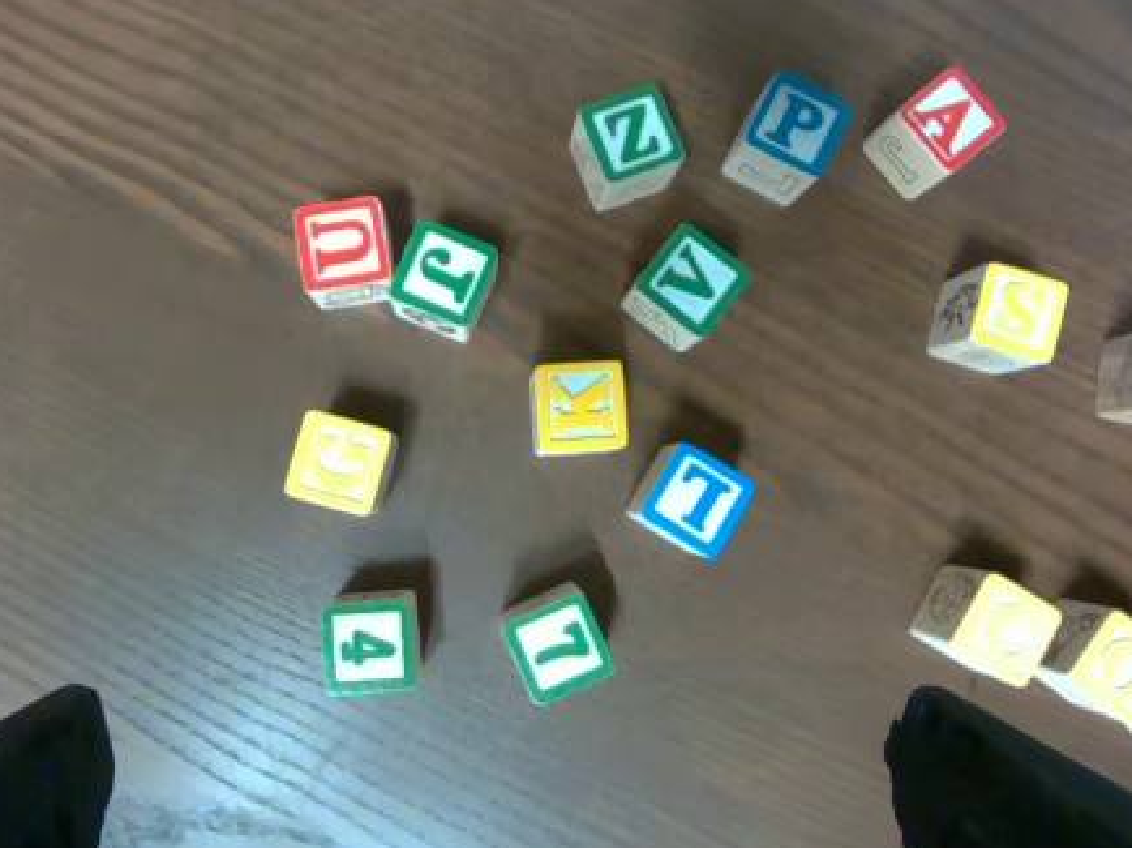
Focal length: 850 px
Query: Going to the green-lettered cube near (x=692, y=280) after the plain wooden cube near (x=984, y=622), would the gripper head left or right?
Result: left
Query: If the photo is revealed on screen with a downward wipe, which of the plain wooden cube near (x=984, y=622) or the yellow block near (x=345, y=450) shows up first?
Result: the yellow block
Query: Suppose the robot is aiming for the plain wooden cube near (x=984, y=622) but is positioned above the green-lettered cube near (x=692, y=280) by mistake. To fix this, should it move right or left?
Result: right
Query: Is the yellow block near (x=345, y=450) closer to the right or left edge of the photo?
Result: left
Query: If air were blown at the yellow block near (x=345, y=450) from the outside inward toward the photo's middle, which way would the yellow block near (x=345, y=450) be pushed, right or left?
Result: right
